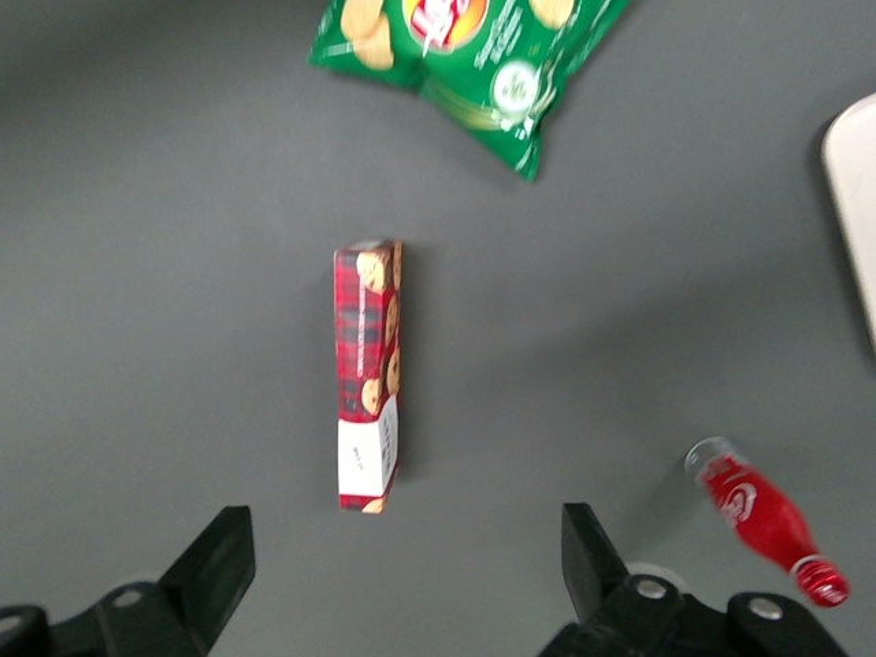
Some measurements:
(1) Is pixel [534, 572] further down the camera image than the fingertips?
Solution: Yes.
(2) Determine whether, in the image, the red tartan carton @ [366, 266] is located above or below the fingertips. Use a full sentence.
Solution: The red tartan carton @ [366, 266] appears above the fingertips in the image.
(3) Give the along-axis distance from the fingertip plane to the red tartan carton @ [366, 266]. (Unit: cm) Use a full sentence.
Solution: Along the tool axis, the red tartan carton sits beyond the tool tip by 27.0 cm.
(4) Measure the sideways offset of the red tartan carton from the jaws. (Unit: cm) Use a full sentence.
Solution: To line the gripper up with the red tartan carton, it needs to move 4.6 cm left.
